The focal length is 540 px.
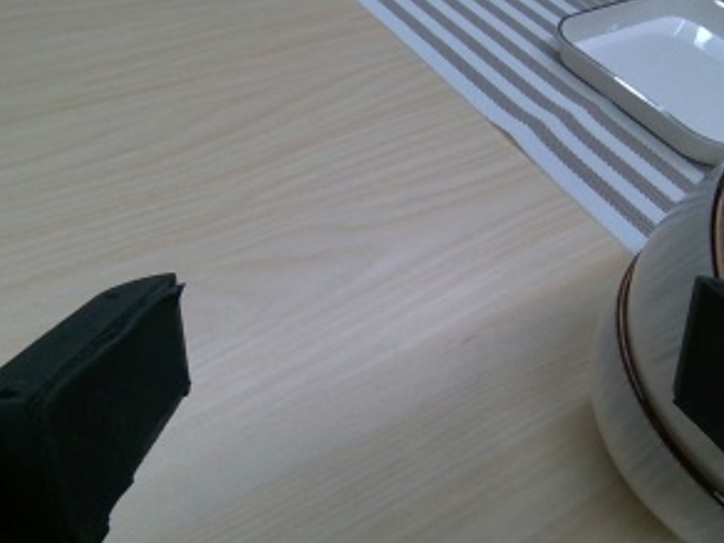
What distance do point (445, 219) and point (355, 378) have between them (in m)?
0.096

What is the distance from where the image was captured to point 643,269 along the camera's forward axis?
0.496ft

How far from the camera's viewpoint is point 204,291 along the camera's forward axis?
9.18 inches

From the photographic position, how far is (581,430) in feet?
0.662

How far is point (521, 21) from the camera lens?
1.276ft

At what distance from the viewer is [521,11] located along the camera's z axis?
39.9 centimetres

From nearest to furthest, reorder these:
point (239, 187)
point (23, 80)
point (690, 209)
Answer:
point (690, 209), point (239, 187), point (23, 80)

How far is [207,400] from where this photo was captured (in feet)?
0.668

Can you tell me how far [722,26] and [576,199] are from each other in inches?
9.27

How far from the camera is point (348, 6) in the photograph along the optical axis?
389 millimetres

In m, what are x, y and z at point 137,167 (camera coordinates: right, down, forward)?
(-0.114, -0.053, 0.277)

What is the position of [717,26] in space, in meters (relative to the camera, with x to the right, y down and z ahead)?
(0.264, -0.182, 0.386)

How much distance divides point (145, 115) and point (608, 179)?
0.258 metres

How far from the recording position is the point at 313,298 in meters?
0.233

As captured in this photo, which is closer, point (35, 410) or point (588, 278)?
point (35, 410)

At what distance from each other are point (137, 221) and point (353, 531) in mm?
168

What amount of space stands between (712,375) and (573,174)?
226 mm

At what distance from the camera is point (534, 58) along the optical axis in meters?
0.359

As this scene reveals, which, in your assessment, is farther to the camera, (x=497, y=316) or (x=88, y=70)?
(x=88, y=70)

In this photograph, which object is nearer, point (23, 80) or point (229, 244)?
point (229, 244)

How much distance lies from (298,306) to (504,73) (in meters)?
0.219

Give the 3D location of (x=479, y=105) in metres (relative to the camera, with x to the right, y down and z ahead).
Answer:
(0.071, -0.101, 0.323)

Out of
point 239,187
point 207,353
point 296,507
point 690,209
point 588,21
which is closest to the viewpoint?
point 690,209
